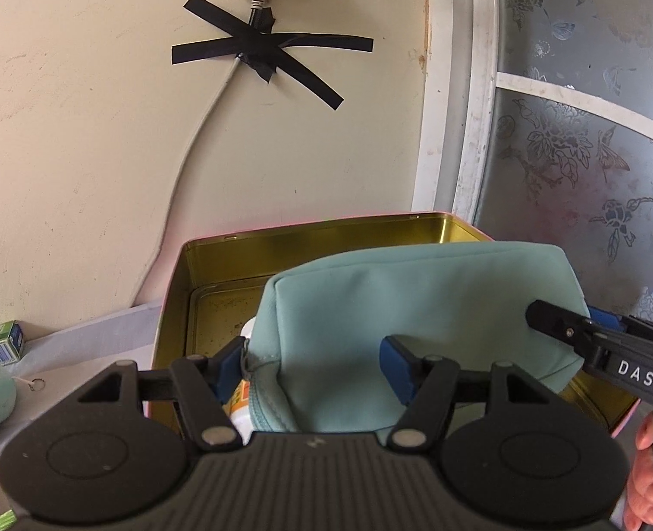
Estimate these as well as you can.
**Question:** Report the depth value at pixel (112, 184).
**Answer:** 24.8 cm

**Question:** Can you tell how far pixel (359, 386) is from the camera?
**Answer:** 13.8 cm

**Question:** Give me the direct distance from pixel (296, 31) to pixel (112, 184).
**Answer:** 24.2 cm

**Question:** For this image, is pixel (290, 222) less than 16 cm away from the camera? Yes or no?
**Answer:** No

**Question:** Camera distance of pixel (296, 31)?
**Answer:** 27.3 cm

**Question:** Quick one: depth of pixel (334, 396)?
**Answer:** 13.5 cm

